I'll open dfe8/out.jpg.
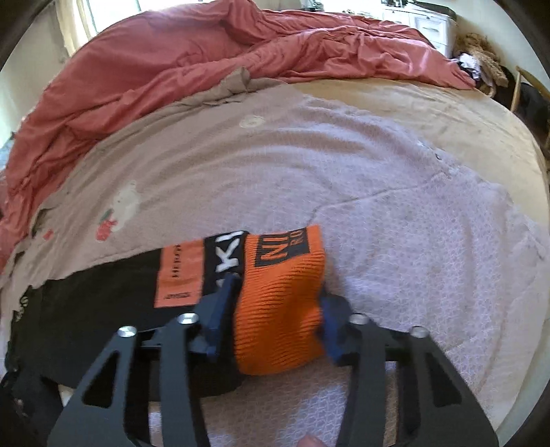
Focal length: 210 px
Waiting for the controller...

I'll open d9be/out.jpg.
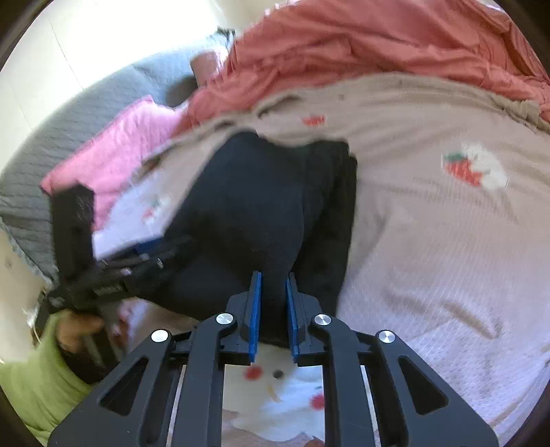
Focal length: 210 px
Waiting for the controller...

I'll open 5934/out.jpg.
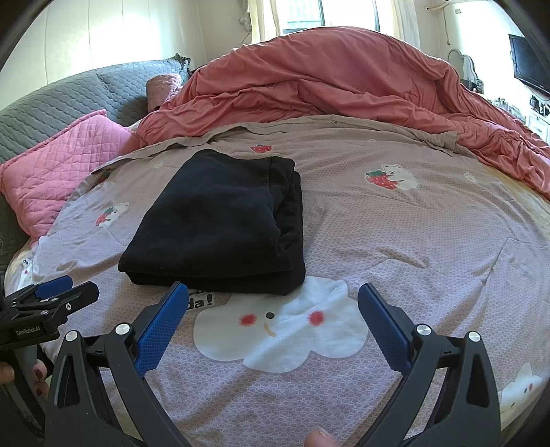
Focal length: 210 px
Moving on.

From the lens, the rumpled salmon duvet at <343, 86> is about 0.531 m away.
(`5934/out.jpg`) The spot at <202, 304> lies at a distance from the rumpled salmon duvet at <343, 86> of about 0.687 m.
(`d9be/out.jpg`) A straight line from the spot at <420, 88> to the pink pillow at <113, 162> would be 1.015 m long.
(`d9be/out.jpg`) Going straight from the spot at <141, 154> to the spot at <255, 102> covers 0.514 m.
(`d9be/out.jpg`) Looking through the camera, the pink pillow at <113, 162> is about 0.645 m away.
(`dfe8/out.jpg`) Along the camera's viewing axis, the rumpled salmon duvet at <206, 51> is 0.436 m out.
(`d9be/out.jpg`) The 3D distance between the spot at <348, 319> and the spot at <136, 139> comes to 0.960 m.
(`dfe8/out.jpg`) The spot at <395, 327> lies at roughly 0.093 m from the camera.
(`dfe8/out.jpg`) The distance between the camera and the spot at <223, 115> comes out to 0.322 m.
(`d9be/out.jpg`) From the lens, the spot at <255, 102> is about 0.542 m away.
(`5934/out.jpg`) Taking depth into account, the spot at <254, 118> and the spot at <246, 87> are 0.115 m apart.
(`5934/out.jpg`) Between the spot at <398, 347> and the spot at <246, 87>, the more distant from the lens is the spot at <246, 87>.
